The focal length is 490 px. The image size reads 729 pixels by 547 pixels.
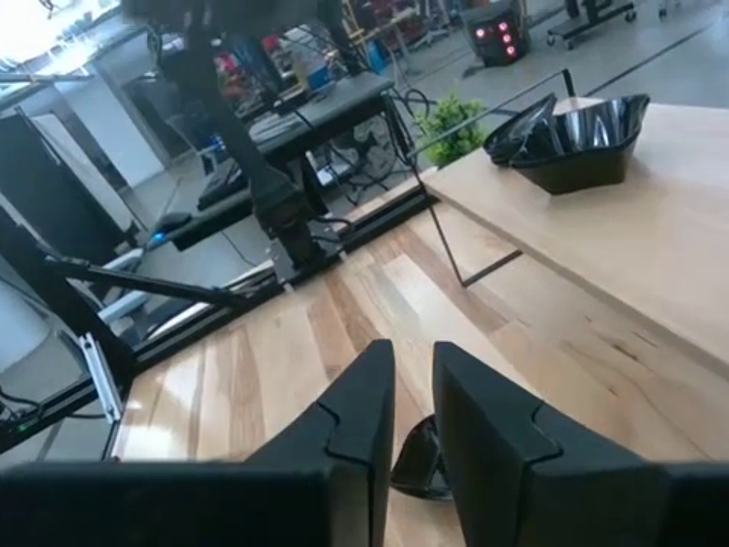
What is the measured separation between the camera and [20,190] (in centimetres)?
261.8

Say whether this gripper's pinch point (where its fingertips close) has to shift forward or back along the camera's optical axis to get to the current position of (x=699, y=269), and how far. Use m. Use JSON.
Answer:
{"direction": "forward", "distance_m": 0.143}

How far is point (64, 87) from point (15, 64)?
31.5cm

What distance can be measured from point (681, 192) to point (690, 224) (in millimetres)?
40

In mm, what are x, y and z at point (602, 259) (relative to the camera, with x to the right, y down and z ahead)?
(145, -9, 295)

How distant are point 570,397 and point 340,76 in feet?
4.214

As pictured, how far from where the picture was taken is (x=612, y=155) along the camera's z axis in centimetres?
33.4

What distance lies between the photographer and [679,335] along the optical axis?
0.735ft

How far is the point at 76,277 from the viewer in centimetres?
71.1

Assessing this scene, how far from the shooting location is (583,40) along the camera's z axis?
378.2 centimetres

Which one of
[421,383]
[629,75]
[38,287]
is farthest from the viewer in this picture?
[629,75]

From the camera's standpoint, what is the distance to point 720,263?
249 millimetres

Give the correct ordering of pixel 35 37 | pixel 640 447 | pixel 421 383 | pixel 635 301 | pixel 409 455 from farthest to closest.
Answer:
pixel 35 37 > pixel 421 383 > pixel 409 455 > pixel 640 447 > pixel 635 301

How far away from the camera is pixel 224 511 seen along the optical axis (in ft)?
0.114

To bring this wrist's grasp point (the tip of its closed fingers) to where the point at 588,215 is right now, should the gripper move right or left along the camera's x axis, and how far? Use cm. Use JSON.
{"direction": "right", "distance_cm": 14.6}

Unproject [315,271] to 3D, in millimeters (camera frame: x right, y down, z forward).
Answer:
(-82, -4, 814)

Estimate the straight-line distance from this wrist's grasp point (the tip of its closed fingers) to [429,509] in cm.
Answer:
31.5

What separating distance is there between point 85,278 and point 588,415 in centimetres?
68.7

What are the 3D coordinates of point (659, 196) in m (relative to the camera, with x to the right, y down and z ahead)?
(0.196, -0.051, 0.321)

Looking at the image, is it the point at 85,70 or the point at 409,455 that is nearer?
the point at 409,455

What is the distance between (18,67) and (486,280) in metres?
4.164

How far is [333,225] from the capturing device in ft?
2.986

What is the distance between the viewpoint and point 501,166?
0.472 metres

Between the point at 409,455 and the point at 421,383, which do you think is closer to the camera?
the point at 409,455

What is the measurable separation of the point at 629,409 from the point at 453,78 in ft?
12.267

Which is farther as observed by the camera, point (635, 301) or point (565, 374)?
point (565, 374)

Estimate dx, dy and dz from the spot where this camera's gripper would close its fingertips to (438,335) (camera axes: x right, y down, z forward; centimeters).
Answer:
(7.2, 5.0, 43.8)
